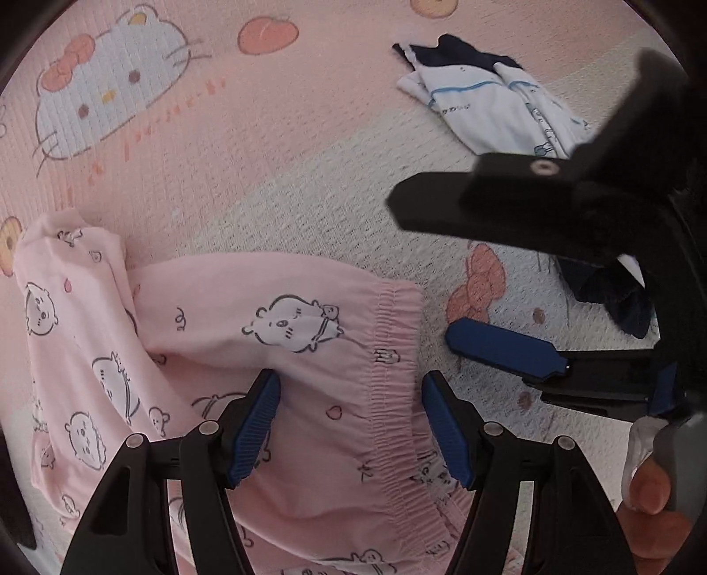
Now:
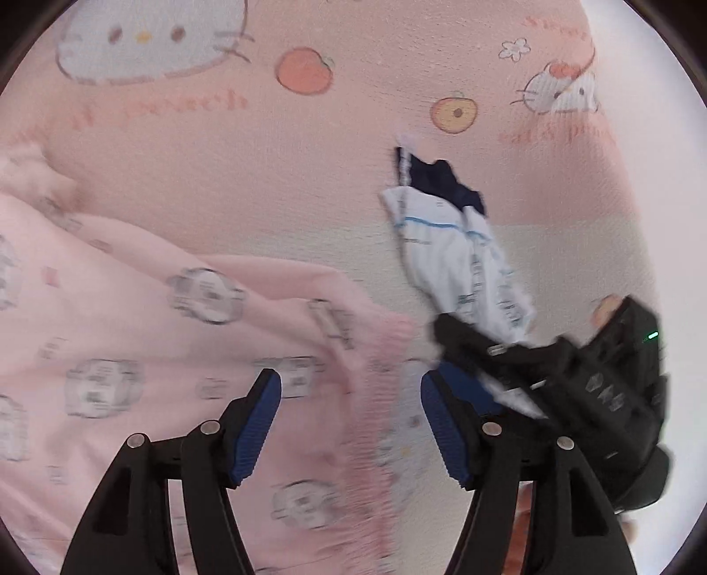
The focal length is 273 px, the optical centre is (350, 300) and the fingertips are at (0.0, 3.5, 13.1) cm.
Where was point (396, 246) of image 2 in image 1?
[437, 124]
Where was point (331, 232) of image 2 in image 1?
[356, 135]
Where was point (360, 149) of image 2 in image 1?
[356, 61]
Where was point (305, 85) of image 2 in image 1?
[274, 43]
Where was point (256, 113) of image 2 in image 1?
[239, 83]
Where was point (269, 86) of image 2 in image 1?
[241, 61]
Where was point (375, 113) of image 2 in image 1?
[354, 29]
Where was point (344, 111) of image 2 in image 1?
[323, 41]
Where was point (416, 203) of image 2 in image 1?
[437, 78]
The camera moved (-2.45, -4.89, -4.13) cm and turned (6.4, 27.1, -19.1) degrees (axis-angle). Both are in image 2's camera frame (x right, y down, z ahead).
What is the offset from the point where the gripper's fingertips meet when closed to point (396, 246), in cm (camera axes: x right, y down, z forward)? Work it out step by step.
Same point in image 1: (437, 124)
Lens distortion: too large to triangulate
Depth by eye ≈ 24.2 cm
Right of the camera = (x - centre x) × depth / focal length = (396 - 350) × 24.2 / 273 = 4.1 cm
Down from the camera = (y - centre y) × depth / focal length = (246 - 300) × 24.2 / 273 = -4.8 cm
Offset = (right, down, depth) - fingertips = (4.1, -4.8, 24.2) - (0.0, 3.5, 13.1) = (4.1, -8.3, 11.1) cm
Between the fingers? no
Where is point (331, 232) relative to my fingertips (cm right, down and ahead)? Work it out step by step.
Same point in image 1: (356, 135)
Lens distortion: too large to triangulate
Depth by eye ≈ 21.0 cm
Right of the camera ≈ -1.6 cm
Down from the camera ≈ -5.3 cm
Offset = (right, down, depth) - fingertips = (-1.6, -5.3, 21.0) - (0.0, 3.5, 13.1) = (-1.6, -8.8, 7.9) cm
Between the fingers? no
